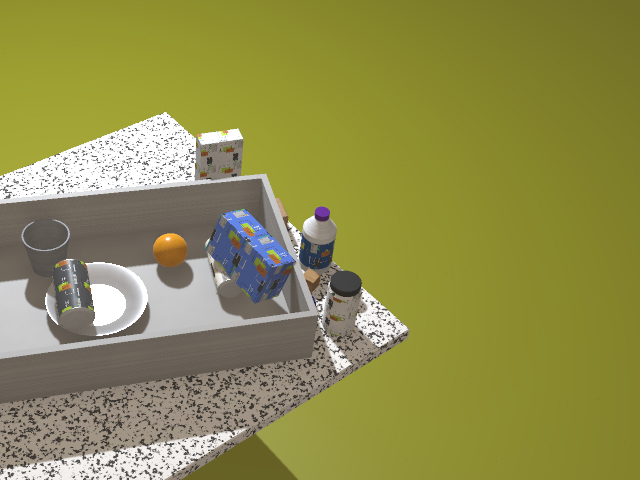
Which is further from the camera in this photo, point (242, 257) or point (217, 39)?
point (217, 39)

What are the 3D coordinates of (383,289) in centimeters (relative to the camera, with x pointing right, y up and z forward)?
(19.7, -15.3, 318.7)

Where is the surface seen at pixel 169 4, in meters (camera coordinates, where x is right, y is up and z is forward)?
(-0.619, 0.968, 4.231)

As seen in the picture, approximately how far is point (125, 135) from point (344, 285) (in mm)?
740

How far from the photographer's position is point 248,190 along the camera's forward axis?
2139 mm

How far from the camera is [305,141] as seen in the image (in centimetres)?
367.7

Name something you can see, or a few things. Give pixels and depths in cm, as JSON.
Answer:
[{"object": "box", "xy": [250, 255], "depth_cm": 194.5}, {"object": "jar", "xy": [342, 303], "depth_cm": 192.5}]

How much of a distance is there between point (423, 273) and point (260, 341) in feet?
4.766

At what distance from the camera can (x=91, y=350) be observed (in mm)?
1764

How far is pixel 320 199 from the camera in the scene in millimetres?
3459

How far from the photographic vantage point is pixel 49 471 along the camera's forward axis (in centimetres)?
170.9

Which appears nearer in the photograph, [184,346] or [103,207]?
[184,346]

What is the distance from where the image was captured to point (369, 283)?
3199mm

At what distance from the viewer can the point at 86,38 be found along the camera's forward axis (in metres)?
3.987

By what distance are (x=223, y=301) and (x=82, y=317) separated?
0.933ft

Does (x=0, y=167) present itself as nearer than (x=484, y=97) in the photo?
Yes

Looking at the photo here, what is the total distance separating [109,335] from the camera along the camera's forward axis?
192.9cm

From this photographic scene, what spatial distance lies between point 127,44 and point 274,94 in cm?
62.6
